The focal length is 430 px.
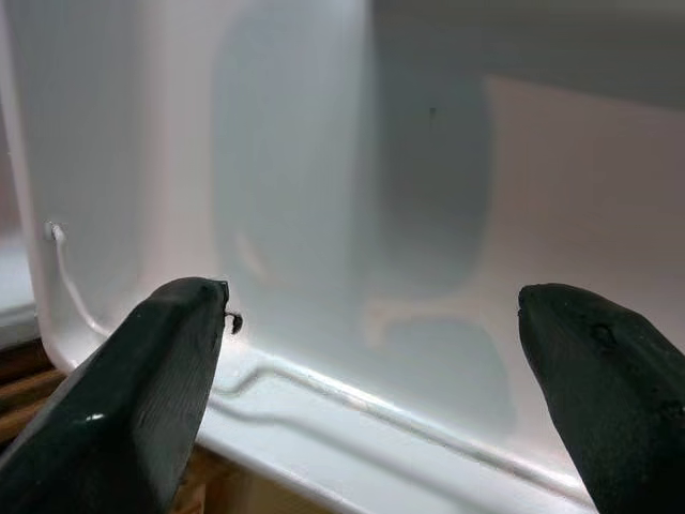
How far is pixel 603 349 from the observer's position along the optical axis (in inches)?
2.74

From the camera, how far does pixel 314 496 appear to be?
7.59 inches

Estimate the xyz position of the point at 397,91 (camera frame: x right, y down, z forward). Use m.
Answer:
(0.023, -0.067, 0.182)

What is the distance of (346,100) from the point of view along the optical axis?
19.3cm

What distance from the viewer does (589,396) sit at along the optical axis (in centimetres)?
7.4

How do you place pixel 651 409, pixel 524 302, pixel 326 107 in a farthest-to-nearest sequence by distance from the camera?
1. pixel 326 107
2. pixel 524 302
3. pixel 651 409

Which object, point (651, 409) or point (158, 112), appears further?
point (158, 112)

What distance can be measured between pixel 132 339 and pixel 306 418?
17.5 centimetres

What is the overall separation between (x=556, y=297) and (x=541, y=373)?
1.7 cm

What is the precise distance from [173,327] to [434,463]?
0.176 m

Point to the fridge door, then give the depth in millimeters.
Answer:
(354,213), 209 millimeters

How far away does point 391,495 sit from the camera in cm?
19.5

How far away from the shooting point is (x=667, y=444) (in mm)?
59

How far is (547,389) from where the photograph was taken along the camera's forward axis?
0.089m

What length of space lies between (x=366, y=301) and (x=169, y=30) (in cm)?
17.1

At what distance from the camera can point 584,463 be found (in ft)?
0.252

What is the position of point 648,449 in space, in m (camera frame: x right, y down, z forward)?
(0.043, 0.028, 0.061)

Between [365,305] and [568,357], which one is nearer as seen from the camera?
[568,357]
